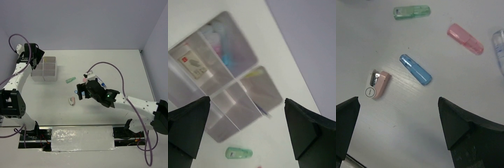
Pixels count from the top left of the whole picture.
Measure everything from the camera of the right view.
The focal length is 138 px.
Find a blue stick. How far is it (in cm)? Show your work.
Position in the image: (415, 69)
Edge pixels: (401, 55), (429, 82)
Size in the image = √((429 - 401)² + (82 - 55)²) = 39 px
True size ≈ 8.7 cm
Depth = focal length · true size / size in the image = 138 · 8.7 / 39 = 30.8 cm
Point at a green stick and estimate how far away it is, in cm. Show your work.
Position in the image: (412, 11)
Edge pixels: (393, 14), (430, 9)
Size in the image = √((430 - 393)² + (14 - 9)²) = 37 px
True size ≈ 8.7 cm
Depth = focal length · true size / size in the image = 138 · 8.7 / 37 = 32.4 cm
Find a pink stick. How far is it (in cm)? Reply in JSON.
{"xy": [464, 38], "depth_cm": 28.7}
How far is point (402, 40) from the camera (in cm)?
32.2
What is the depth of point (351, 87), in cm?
32.8
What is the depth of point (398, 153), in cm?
29.1
